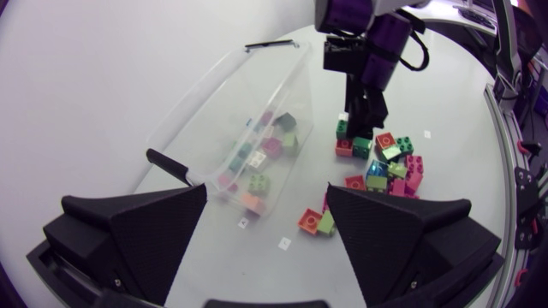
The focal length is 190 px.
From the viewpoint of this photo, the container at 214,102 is 36.2 centimetres away.
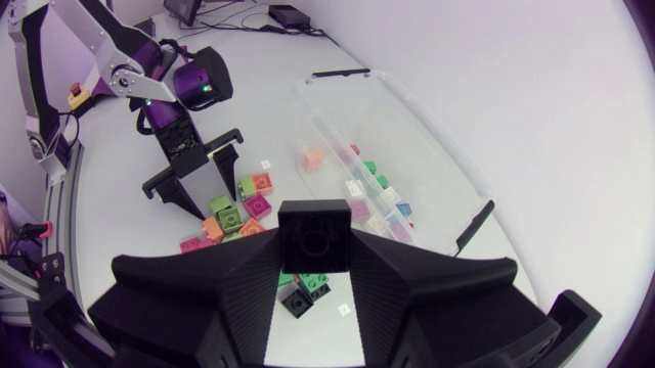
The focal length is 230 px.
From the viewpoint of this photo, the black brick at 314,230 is 9.9 centimetres away.
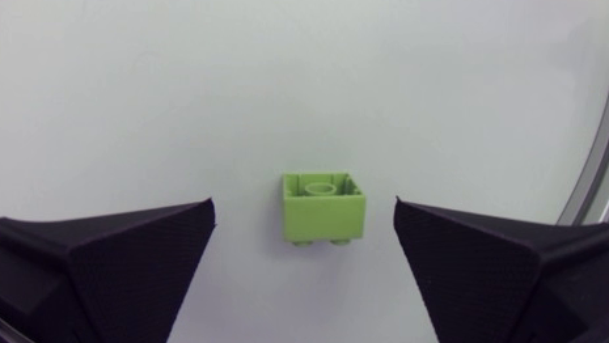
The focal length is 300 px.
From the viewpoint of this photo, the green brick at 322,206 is 11.1 centimetres away.
